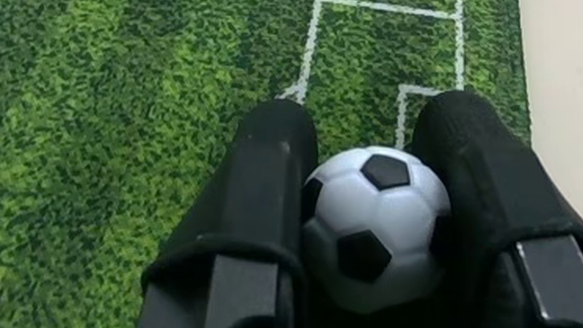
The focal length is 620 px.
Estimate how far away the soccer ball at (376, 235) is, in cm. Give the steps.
Actual size ≈ 2.1 cm
Endpoints: (376, 146), (376, 311)
Apparent size = 311 − 146 = 165 px
Depth = focal length × actual size / apparent size = 620 × 2.1 / 165 = 7.9 cm
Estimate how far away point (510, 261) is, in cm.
6.3
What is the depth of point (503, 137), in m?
0.08
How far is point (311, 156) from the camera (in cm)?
8.8
